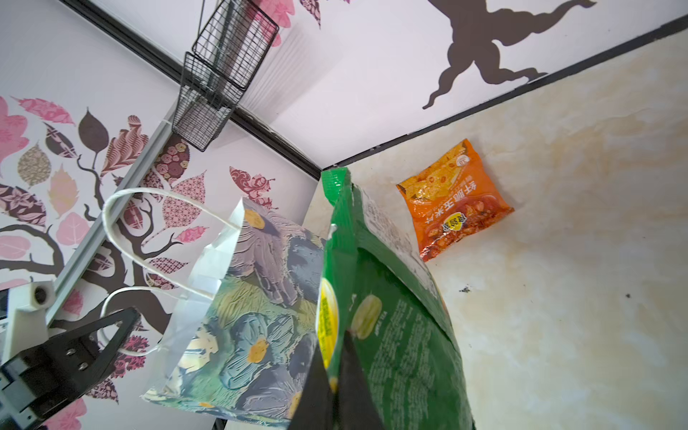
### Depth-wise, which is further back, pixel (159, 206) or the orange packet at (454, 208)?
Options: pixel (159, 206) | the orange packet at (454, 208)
pixel (159, 206)

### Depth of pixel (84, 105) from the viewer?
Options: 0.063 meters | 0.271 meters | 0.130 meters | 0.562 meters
0.562 meters

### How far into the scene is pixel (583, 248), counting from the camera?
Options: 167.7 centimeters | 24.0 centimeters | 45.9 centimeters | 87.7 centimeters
24.0 centimeters

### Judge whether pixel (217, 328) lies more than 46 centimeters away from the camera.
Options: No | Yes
No

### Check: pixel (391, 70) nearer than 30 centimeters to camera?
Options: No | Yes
No

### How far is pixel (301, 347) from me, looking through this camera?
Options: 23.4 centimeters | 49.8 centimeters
23.4 centimeters

